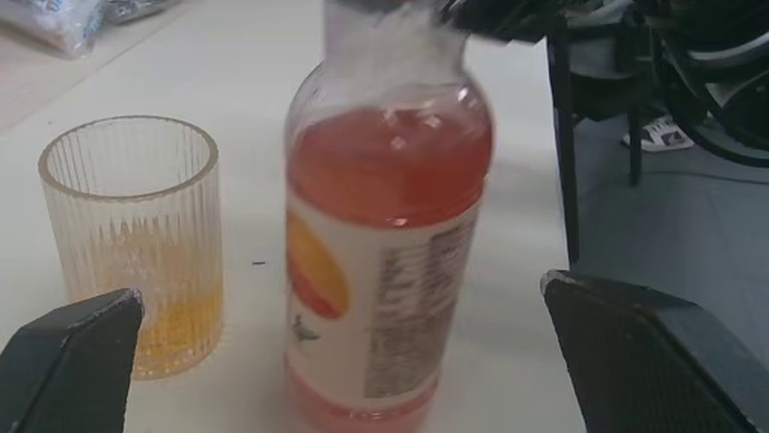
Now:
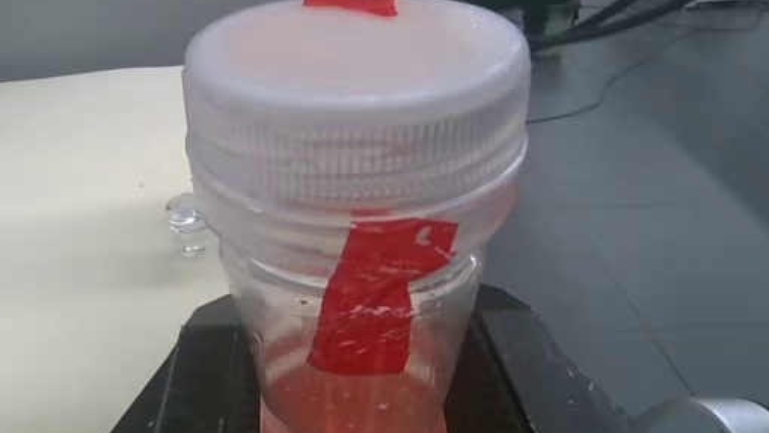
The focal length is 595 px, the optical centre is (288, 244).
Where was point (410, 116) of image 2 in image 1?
out of view
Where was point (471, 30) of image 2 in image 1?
out of view
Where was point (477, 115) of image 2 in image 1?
out of view
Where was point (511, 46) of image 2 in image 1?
out of view
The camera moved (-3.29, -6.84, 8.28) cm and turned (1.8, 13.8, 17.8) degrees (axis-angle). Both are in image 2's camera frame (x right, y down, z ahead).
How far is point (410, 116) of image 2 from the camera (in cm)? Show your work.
Same point in image 1: out of view, so can't triangulate
Depth ≈ 5.3 cm
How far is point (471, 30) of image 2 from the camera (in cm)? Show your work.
Same point in image 1: out of view, so can't triangulate
Depth ≈ 6.6 cm
